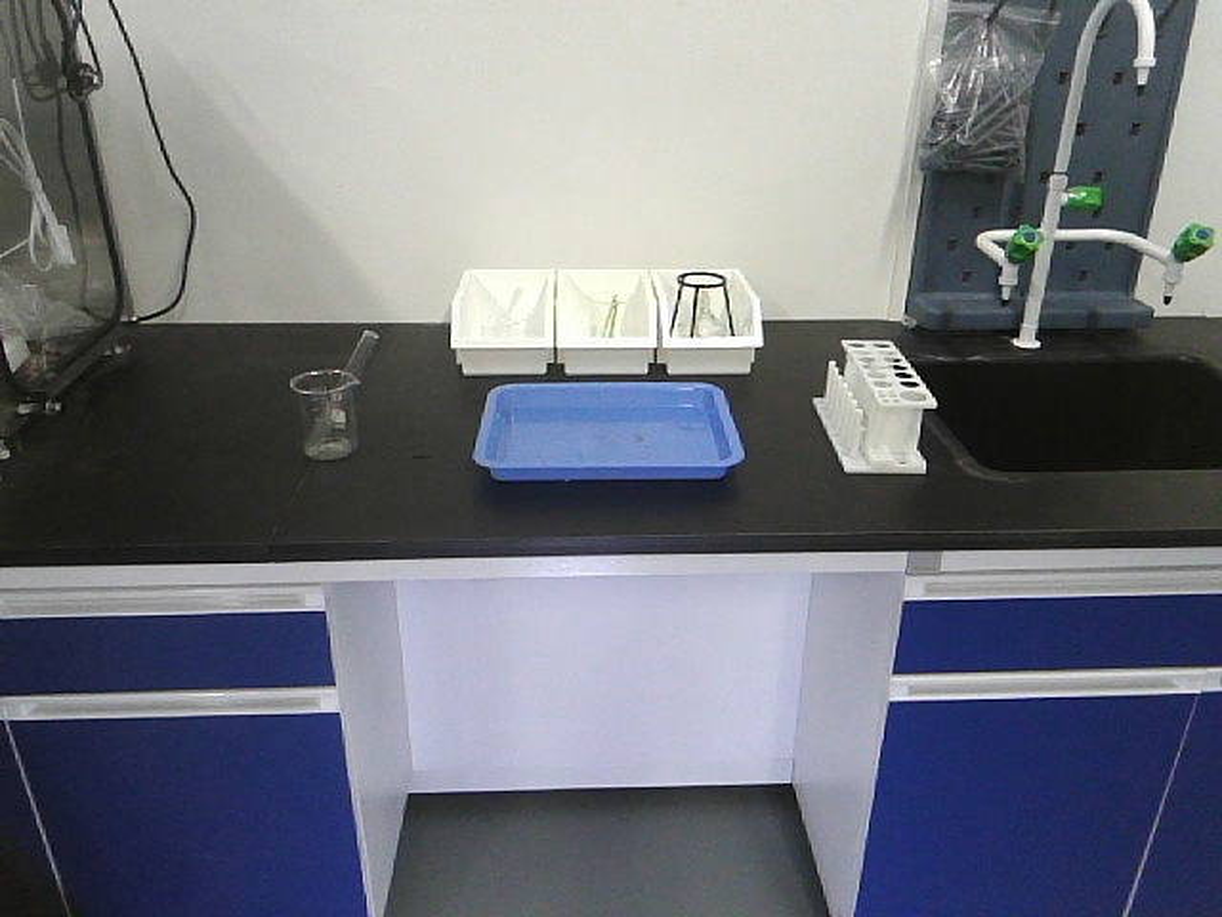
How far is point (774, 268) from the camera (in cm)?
165.9
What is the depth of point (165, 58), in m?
1.506
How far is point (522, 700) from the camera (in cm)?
157.3
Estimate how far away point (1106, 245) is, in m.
1.543
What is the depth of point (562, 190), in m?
1.592
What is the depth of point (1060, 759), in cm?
120.7
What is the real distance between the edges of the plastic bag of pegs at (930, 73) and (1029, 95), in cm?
16.2
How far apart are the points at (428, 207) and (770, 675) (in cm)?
98.3
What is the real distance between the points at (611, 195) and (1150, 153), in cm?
89.6
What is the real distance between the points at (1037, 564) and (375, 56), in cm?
124.2
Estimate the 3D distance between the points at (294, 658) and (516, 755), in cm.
61.8
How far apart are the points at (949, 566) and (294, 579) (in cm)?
75.3
